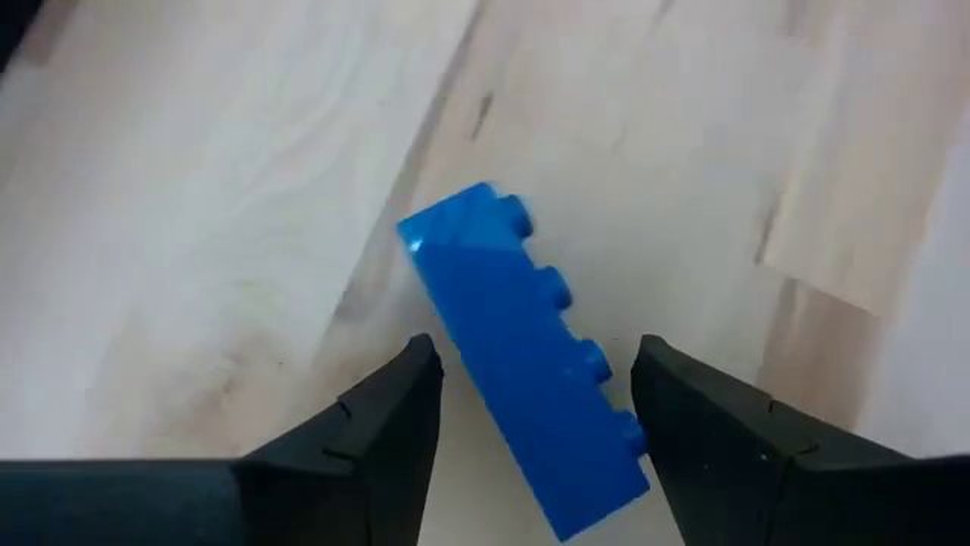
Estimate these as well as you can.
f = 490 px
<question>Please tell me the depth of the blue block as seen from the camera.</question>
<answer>3.2 inches.</answer>
